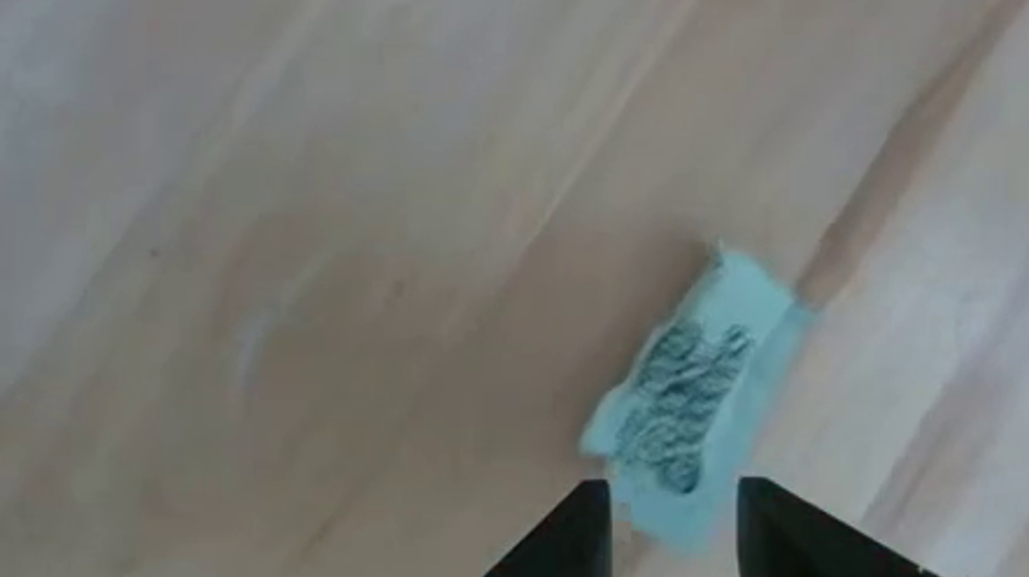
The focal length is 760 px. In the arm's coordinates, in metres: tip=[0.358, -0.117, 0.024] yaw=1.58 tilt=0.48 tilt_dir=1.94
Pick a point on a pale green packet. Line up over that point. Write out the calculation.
Pale green packet: at (692, 387)
Going straight down, the gripper lands at: (623, 474)
Error right in the picture ≈ 0.014 m
Error up in the picture ≈ 0.013 m
Picture right, in the arm's axes = (cos(yaw), sin(yaw)) = (cos(1.58), sin(1.58)) = (-0.009, 1.000)
Picture up, in the arm's axes = (-sin(yaw), cos(yaw)) = (-1.000, -0.009)
Move = error right · picture right + error up · picture up = 0.014 · (-0.009, 1.000) + 0.013 · (-1.000, -0.009) = (-0.013, 0.014) m
Target = tip + move = (0.358, -0.117) + (-0.013, 0.014) = (0.345, -0.103) m
Distance to move = √((-0.013)² + 0.014²) = 0.019 m
Lined up already (within 0.02 m)? 0.019 < 0.02, so yes
